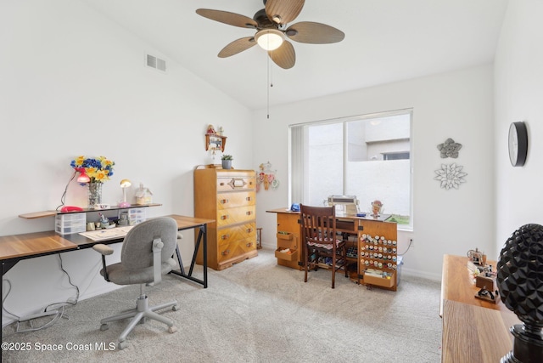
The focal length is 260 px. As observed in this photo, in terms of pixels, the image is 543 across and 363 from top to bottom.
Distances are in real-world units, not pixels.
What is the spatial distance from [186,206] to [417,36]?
353 centimetres

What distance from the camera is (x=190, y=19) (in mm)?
2816

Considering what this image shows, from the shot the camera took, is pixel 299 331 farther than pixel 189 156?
No

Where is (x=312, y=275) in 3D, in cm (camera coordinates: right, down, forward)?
(54, 124, 340)

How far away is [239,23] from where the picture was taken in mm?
2105

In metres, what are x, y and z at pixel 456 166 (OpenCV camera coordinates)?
(2.24, -0.19, 3.12)

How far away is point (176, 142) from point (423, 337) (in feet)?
11.7

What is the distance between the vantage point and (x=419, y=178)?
3355 millimetres

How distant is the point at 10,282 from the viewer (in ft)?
7.67

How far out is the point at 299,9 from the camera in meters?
1.85

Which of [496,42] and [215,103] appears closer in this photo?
[496,42]

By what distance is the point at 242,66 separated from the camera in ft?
11.7

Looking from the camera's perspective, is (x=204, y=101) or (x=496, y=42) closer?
(x=496, y=42)

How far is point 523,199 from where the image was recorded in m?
1.71

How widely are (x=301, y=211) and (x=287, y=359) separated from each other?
5.29 ft

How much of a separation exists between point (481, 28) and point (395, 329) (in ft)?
9.36

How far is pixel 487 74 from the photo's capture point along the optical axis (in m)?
2.93

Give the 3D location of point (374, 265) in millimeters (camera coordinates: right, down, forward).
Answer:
(1190, 970, 2979)

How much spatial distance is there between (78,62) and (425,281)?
4719 mm

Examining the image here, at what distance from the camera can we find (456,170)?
312cm

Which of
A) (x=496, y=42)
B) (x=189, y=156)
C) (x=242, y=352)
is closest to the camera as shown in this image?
(x=242, y=352)

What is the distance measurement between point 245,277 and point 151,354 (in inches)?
61.0

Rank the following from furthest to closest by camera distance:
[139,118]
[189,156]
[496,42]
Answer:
[189,156], [139,118], [496,42]
